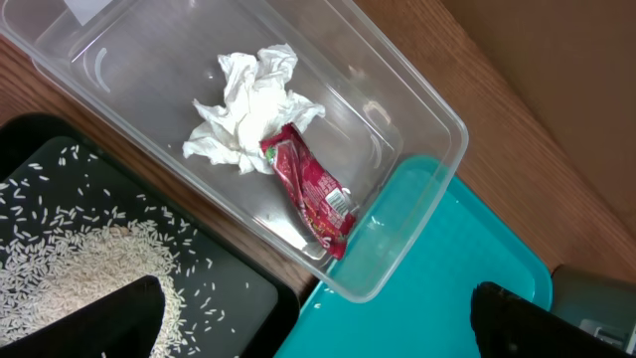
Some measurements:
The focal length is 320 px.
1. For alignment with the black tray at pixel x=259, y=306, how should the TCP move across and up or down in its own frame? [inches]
Left by 2.3 in, down by 7.0 in.
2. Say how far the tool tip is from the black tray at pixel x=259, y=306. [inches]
9.7 in.
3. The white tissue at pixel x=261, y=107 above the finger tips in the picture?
Yes.
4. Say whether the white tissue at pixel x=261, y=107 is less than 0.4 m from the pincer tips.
Yes
